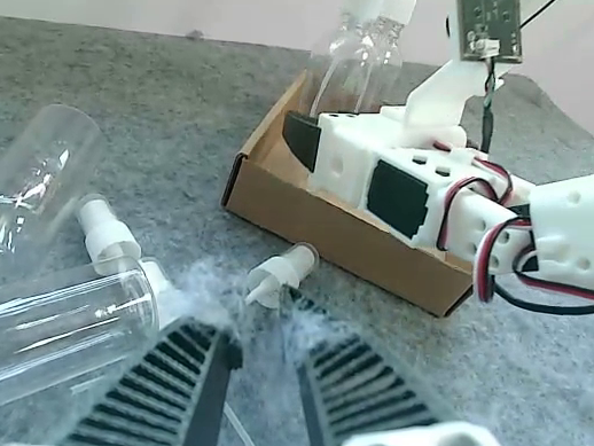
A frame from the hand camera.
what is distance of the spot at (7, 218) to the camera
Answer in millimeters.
255 millimetres, roughly.
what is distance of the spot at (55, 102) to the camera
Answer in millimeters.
337 millimetres, roughly.
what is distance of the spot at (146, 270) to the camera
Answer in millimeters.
247 millimetres, roughly.
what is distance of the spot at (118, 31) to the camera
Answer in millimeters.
435 millimetres, roughly.
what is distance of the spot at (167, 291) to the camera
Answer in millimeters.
245 millimetres, roughly.
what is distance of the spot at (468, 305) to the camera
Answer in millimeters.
331 millimetres, roughly.
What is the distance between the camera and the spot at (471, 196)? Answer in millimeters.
Close to 206 millimetres.
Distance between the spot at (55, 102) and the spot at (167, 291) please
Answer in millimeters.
176 millimetres or so.
